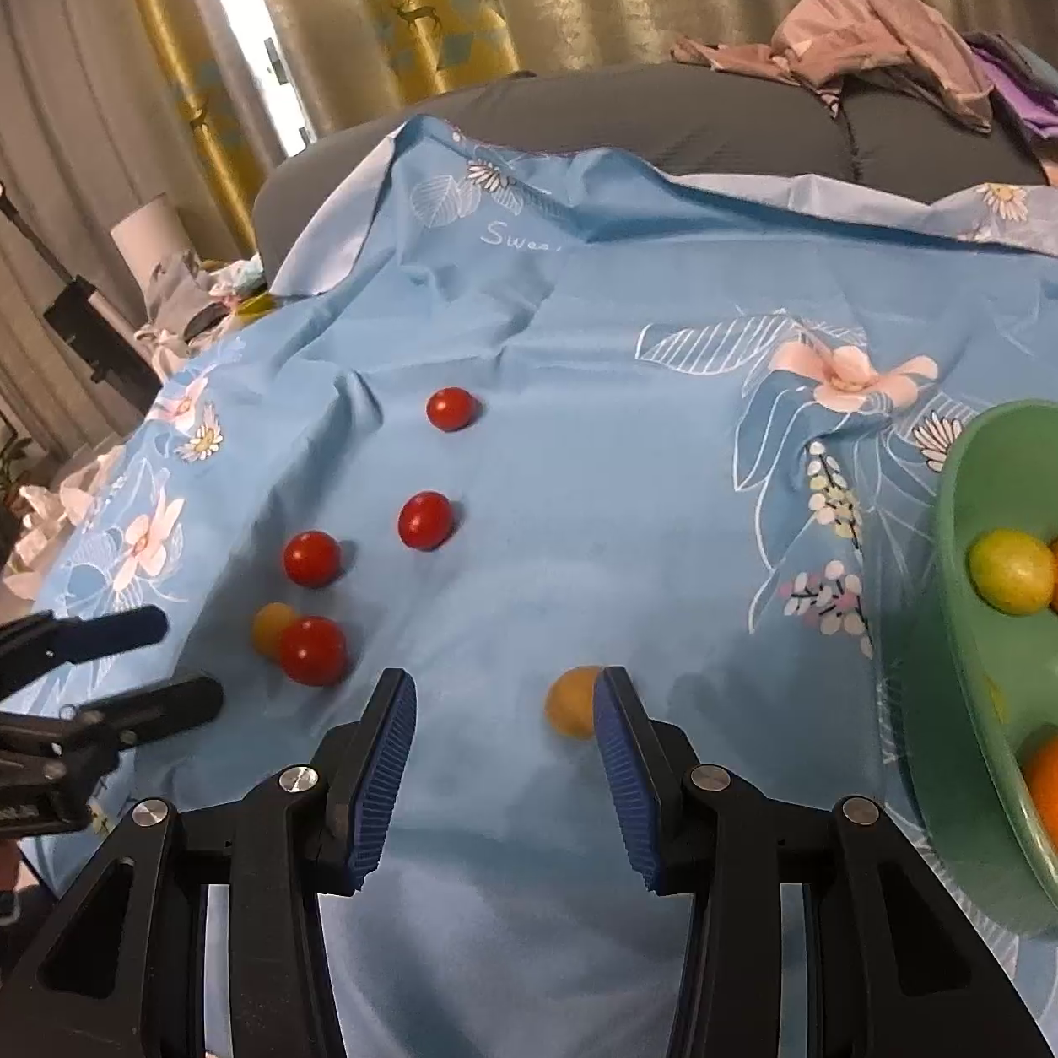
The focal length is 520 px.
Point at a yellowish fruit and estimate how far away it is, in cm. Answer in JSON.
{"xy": [569, 697], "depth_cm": 16.7}
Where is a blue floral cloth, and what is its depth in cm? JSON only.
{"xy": [729, 396], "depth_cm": 25.6}
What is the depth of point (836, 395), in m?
0.21
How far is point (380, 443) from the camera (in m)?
0.32
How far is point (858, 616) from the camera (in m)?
0.14
